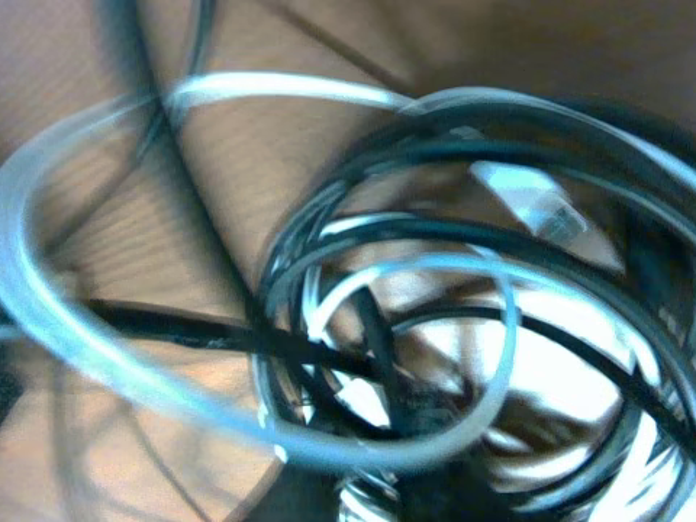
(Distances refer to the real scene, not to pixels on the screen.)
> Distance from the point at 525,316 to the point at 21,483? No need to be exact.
Around 32cm, point to point.
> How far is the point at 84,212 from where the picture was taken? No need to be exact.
About 18cm.
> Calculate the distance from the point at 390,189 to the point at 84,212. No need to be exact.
~13cm
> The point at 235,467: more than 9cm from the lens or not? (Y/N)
Y.
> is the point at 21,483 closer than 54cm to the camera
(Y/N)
Y.
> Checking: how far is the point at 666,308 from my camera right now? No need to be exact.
Approximately 10cm.
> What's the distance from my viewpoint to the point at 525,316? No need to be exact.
It's about 12cm away.
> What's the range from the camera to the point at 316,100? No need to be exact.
Depth: 13cm.
